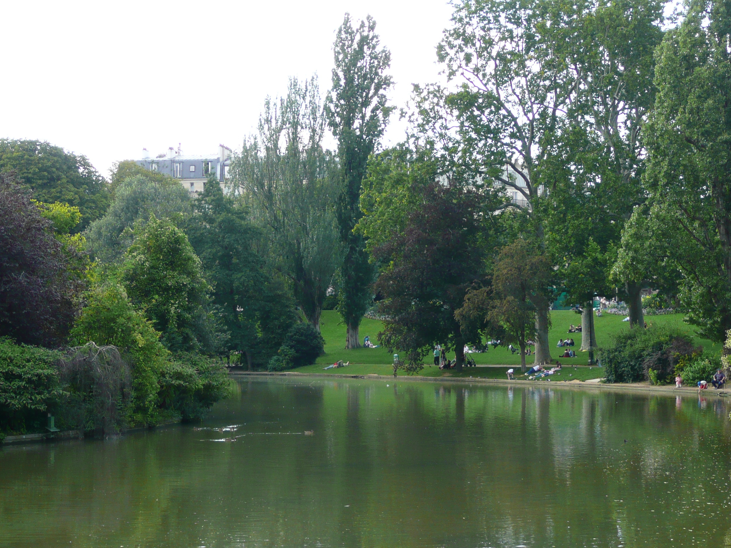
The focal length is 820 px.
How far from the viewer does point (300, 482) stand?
15.1 metres

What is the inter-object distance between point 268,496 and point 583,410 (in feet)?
56.2

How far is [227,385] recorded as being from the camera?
2701 cm

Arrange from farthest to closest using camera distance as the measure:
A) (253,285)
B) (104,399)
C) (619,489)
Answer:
(253,285), (104,399), (619,489)

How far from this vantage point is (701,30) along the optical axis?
112ft

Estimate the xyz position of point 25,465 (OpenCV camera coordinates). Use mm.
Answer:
(-7215, 4058, 17065)

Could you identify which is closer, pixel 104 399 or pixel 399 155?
pixel 104 399

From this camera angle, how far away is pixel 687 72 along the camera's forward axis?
34597mm

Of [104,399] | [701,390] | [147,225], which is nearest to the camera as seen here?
[104,399]

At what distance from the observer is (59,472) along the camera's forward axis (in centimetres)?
1618

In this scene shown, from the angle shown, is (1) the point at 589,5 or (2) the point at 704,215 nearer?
(2) the point at 704,215

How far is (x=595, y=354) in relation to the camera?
45.6 metres

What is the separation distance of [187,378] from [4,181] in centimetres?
808

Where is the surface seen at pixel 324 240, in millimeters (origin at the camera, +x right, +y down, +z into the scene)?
(-2826, -2289, 56122)

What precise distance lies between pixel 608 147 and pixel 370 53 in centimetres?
1969

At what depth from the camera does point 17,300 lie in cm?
2123

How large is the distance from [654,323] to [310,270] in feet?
81.3

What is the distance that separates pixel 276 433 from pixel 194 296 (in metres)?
7.74

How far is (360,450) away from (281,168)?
4065 cm

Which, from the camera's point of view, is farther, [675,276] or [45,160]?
[45,160]

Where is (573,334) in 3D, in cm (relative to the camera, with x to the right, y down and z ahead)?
(1543, 452, 6125)

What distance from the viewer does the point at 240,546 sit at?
10.5m

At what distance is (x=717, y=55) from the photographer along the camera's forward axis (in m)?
33.5
